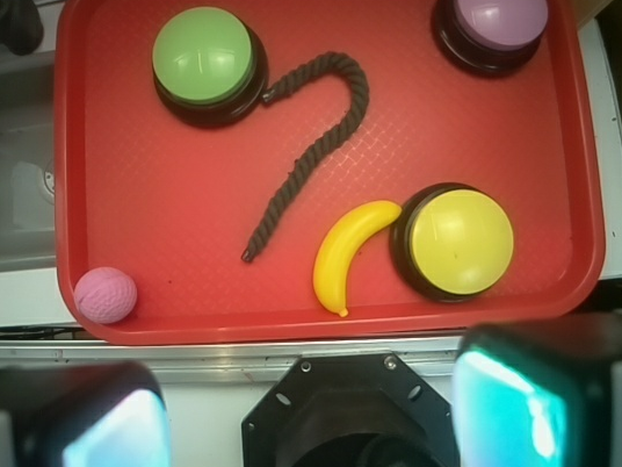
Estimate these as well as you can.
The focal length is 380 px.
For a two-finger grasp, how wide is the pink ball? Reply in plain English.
Somewhere near 4.0 cm.
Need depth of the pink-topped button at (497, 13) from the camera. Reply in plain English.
I'd estimate 26.6 cm.
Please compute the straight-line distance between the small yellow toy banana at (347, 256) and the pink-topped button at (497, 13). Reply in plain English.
It comes to 20.9 cm.
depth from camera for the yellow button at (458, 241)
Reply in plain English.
That's 25.4 cm.
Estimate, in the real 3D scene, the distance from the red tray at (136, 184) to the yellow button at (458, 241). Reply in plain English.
Best guess: 23.7 cm.
